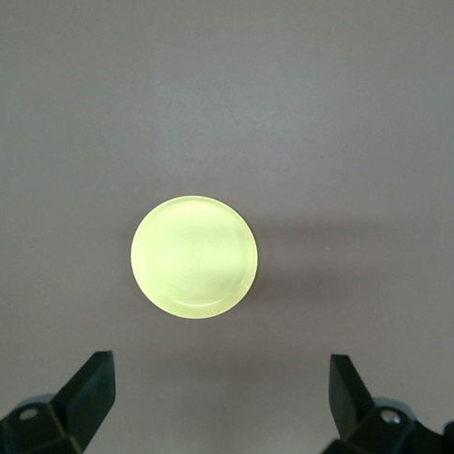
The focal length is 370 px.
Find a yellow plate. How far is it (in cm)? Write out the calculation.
Pixel: (193, 246)
Opposite edges: (130, 257), (256, 257)
Size in the image = 256 − 130 = 126 px
True size ≈ 18.6 cm
Distance from the camera = focal length × true size / size in the image = 370 × 18.6 / 126 = 54.6 cm
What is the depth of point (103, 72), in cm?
51.0
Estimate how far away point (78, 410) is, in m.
0.118
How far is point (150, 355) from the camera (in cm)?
58.2
